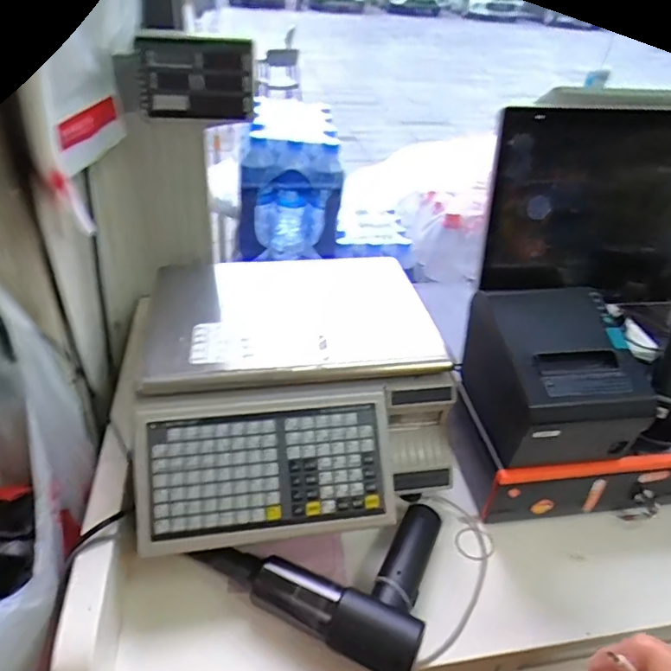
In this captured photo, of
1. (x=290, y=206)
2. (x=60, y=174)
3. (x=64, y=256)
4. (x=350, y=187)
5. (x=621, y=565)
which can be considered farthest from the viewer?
(x=350, y=187)

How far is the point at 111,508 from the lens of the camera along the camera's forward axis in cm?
53.8

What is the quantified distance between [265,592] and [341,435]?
17.7 centimetres

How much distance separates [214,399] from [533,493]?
380 mm

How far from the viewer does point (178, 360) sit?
56.9 centimetres

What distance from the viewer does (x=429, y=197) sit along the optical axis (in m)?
1.195

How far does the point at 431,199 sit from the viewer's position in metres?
1.193

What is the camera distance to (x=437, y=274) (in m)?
1.174

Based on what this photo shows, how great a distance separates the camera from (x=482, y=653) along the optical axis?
528 mm

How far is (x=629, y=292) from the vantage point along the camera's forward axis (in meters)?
0.659

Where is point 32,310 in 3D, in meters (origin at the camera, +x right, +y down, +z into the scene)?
(-0.305, -0.025, 0.525)

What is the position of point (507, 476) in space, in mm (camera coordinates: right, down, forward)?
(193, 158, 587)

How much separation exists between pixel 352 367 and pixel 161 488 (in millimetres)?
236

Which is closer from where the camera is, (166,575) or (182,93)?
(166,575)

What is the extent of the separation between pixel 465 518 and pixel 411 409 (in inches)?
6.26

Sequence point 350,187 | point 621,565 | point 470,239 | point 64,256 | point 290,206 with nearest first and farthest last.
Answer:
1. point 64,256
2. point 621,565
3. point 290,206
4. point 470,239
5. point 350,187

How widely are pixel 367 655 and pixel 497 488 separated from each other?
228 millimetres

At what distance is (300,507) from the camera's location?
54.7cm

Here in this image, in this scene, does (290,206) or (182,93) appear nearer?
(182,93)

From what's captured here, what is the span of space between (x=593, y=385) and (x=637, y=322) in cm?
32.8

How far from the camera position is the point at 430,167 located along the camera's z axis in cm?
107.3

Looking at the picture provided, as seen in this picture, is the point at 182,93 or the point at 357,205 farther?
the point at 357,205

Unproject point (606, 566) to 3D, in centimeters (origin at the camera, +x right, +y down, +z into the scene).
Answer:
(31.4, 26.8, 60.6)
